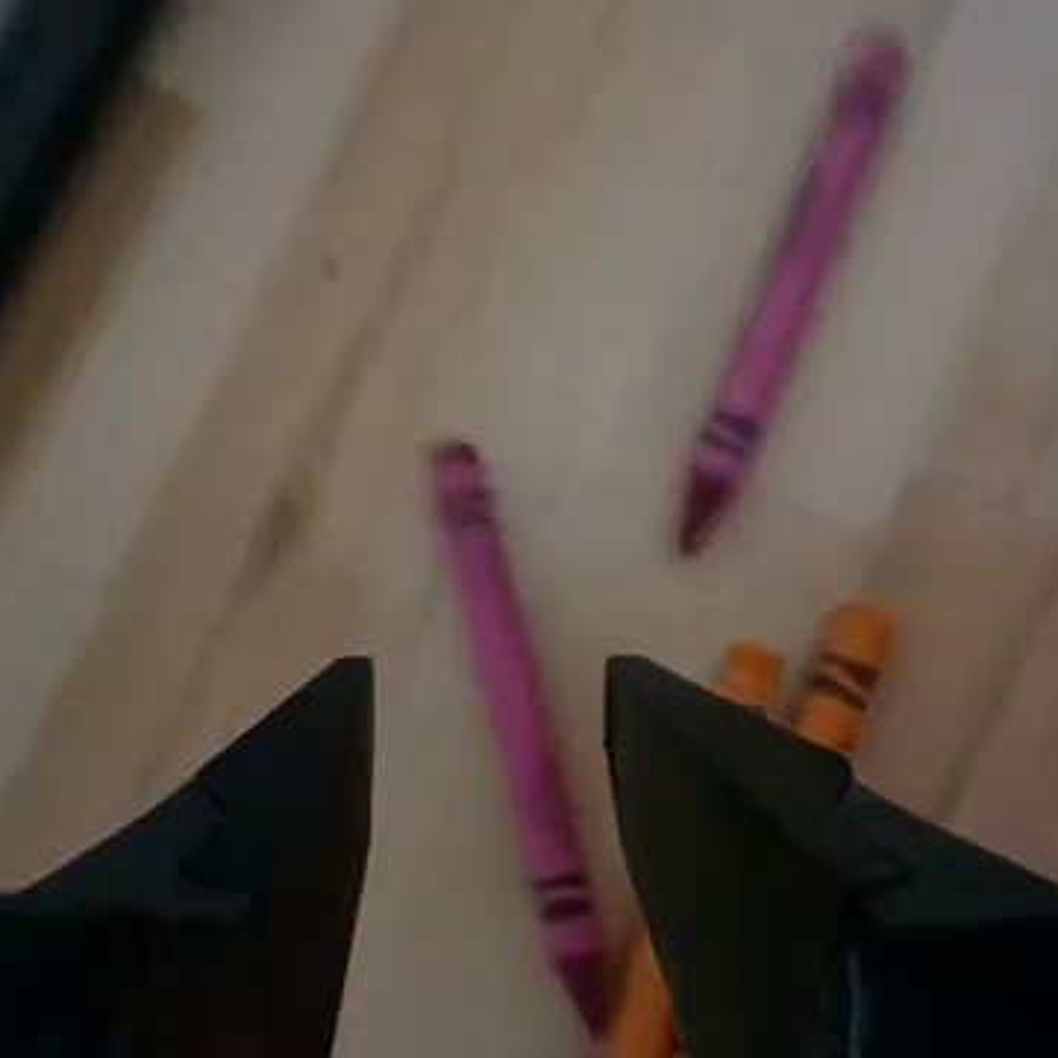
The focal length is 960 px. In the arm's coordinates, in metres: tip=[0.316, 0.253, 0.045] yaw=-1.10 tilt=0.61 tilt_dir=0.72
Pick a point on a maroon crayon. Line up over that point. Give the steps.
Maroon crayon: pixel (509, 692)
Where the gripper would land: (533, 722)
Gap right in the image ≈ -0.003 m
Gap up in the image ≈ 0.005 m
Image right, in the arm's axes = (cos(yaw), sin(yaw)) = (cos(-1.10), sin(-1.10)) = (0.454, -0.891)
Image up, in the arm's axes = (-sin(yaw), cos(yaw)) = (0.891, 0.454)
Move = gap right · image right + gap up · image up = -0.003 · (0.454, -0.891) + 0.005 · (0.891, 0.454) = (0.003, 0.005) m
New position = tip + move = (0.316, 0.253) + (0.003, 0.005) = (0.319, 0.258) m
Length of the move = √(0.003² + 0.005²) = 0.006 m
Lined up to begin with (within 0.02 m)? 0.006 < 0.02, so yes
